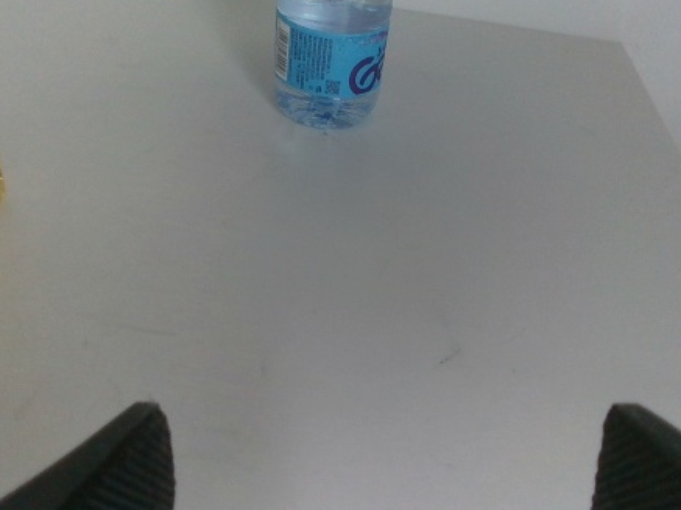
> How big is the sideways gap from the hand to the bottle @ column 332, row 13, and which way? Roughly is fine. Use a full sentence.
Compared with the fingertips, the bottle @ column 332, row 13 sits off to the side by 0.02 m to the left.
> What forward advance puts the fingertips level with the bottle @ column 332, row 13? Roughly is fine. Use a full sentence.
For the fingertips to be even with the bottle @ column 332, row 13, the arm must advance 0.30 m.
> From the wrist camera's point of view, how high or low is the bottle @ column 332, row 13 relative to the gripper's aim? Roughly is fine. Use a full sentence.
Aligning the fingers with the bottle @ column 332, row 13, as seen in the wrist camera, takes a vertical move of 0.07 m up.
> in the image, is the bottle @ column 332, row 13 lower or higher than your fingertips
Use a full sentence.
The bottle @ column 332, row 13 is higher in the image.
